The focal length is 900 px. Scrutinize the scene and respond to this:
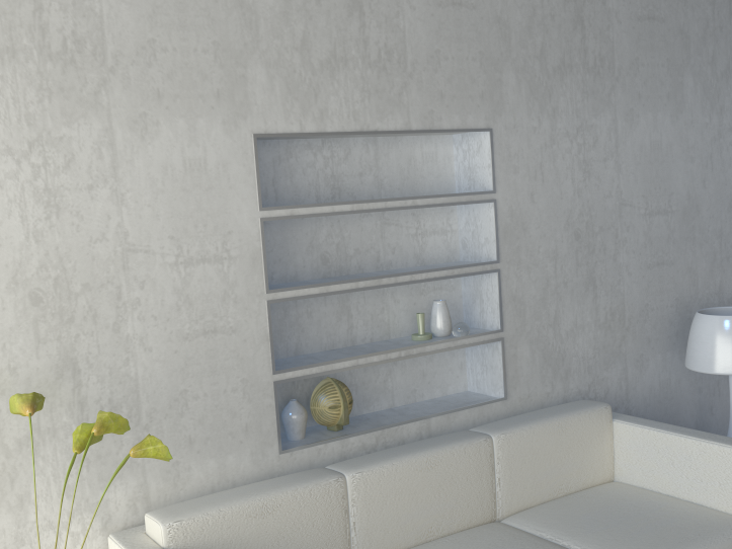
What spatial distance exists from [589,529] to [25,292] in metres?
1.81

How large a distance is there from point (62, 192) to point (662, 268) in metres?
2.43

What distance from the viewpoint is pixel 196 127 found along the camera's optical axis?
261 centimetres

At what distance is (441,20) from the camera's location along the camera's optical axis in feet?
10.0

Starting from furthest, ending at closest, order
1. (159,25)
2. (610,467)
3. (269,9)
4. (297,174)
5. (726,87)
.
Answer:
1. (726,87)
2. (610,467)
3. (297,174)
4. (269,9)
5. (159,25)

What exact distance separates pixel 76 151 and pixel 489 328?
161cm

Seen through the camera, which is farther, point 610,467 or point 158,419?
point 610,467

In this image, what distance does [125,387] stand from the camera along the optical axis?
2.52 meters

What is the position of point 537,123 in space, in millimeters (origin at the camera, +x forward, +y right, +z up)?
(3310, 633, 559)

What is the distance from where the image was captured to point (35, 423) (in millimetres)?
2399

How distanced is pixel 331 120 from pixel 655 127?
1535mm

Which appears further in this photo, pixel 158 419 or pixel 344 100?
pixel 344 100

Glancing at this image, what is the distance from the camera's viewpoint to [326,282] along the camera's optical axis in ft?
9.69

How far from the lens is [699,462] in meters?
2.95

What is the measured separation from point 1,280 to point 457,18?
5.63ft

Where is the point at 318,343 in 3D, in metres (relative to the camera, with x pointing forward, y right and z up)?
(3.10, -0.16, -0.24)

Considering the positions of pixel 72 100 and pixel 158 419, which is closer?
pixel 72 100

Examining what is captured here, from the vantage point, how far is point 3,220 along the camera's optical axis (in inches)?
92.0

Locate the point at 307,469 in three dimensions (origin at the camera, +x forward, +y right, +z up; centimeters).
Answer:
(285, -19, -62)

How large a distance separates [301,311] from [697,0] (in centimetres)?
218

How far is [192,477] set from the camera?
2641mm

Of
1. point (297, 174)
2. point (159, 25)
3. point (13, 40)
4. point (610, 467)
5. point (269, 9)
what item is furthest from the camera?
point (610, 467)

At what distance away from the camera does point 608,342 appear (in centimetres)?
356
